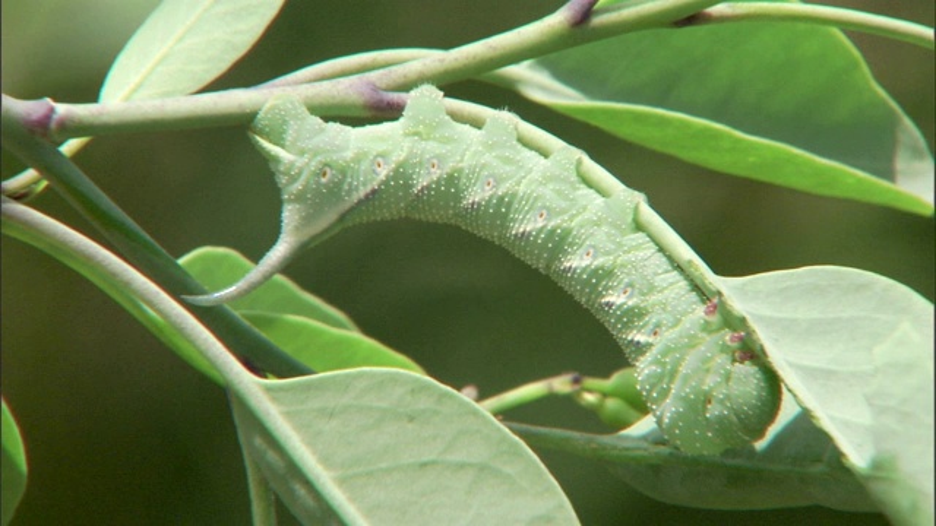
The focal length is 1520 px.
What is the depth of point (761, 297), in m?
0.141
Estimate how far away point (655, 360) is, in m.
0.163
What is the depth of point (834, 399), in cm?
13.0
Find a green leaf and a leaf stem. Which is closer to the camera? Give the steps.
Green leaf: pixel (726, 474), depth ≈ 15.2 cm
Leaf stem: pixel (533, 392), depth ≈ 17.7 cm
Compare the depths: 15.2 < 17.7
Closer: green leaf
